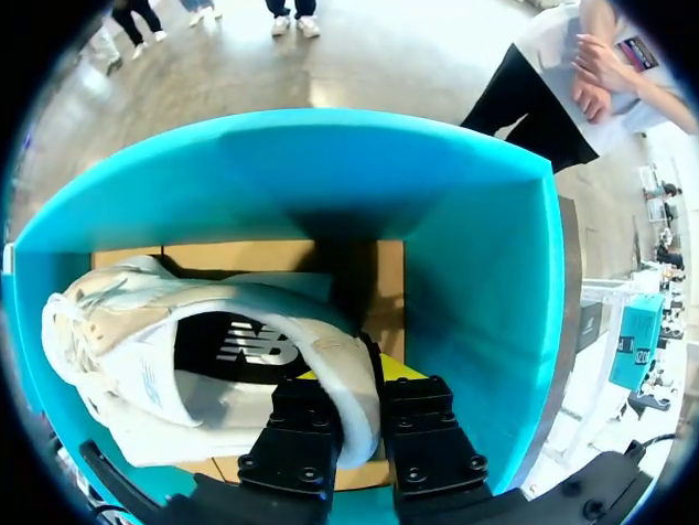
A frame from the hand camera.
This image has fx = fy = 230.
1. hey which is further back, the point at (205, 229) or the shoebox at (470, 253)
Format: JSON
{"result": "point at (205, 229)"}
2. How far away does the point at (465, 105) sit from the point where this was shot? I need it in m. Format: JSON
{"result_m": 1.077}
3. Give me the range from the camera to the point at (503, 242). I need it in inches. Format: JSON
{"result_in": 2.7}
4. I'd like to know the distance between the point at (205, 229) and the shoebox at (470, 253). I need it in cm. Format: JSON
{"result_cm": 14.7}
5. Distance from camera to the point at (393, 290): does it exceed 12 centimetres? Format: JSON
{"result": true}
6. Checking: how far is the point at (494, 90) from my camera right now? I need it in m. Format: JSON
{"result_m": 0.442}
